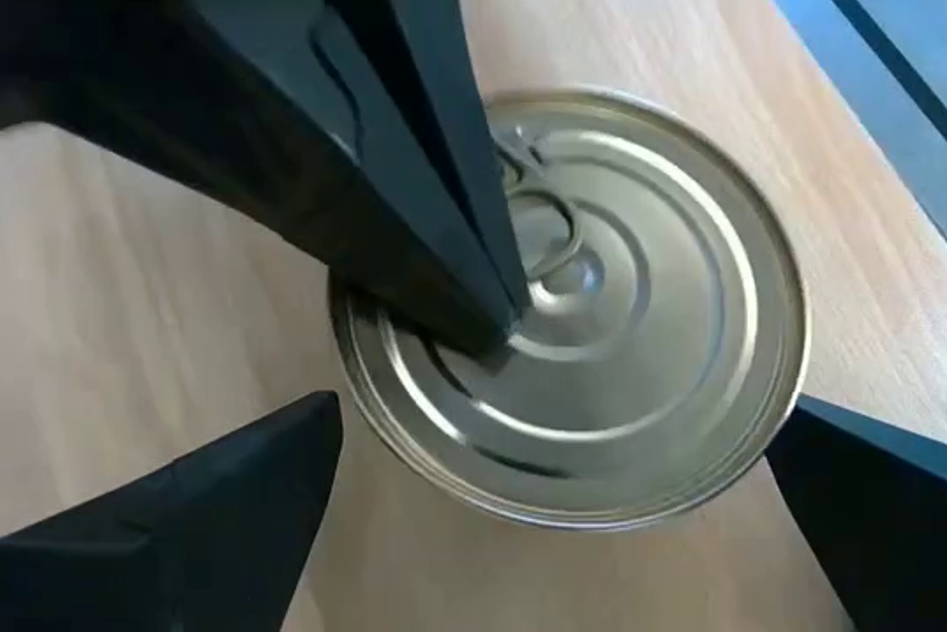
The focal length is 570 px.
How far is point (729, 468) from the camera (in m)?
0.097
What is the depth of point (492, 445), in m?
0.101
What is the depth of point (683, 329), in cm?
10.4
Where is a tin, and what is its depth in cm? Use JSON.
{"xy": [589, 429], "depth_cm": 10.1}
